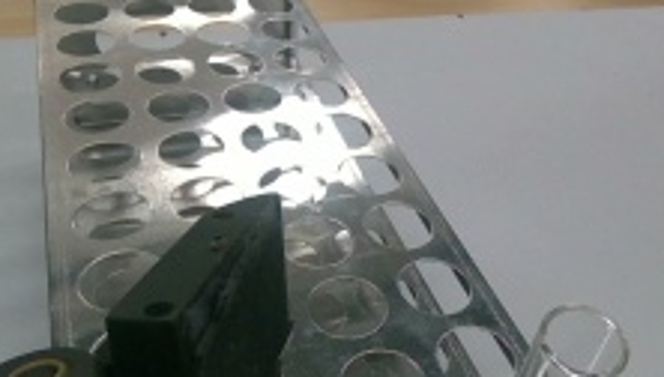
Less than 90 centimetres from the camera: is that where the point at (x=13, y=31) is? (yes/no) yes
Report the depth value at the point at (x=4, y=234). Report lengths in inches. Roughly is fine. about 11 inches
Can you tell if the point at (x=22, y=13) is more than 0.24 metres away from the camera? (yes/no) yes
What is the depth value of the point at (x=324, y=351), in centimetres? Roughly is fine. about 14 centimetres
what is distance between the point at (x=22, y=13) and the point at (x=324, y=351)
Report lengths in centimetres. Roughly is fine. about 40 centimetres
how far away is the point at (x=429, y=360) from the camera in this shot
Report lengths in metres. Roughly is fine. about 0.14 metres
